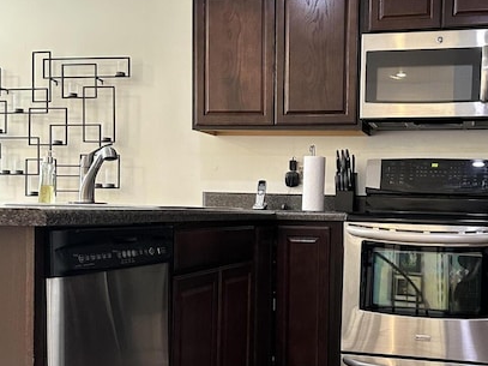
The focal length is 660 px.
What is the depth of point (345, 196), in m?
3.465
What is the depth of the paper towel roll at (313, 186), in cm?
342.6
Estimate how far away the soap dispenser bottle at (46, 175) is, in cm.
313.8
